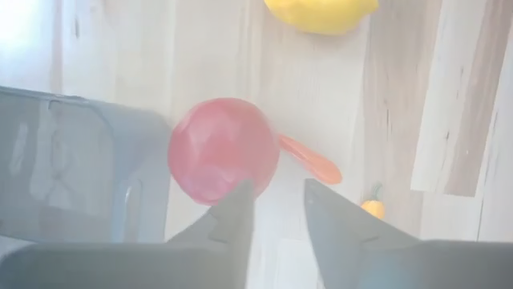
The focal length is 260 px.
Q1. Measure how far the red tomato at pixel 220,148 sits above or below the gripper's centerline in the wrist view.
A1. A correction of 0.3 inches up.

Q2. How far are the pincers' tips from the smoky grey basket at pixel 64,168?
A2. 7.5 inches from the fingertips.

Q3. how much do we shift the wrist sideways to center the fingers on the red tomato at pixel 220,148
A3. About 1.2 inches left, I think.

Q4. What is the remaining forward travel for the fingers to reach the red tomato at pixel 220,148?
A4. 1.2 inches more.

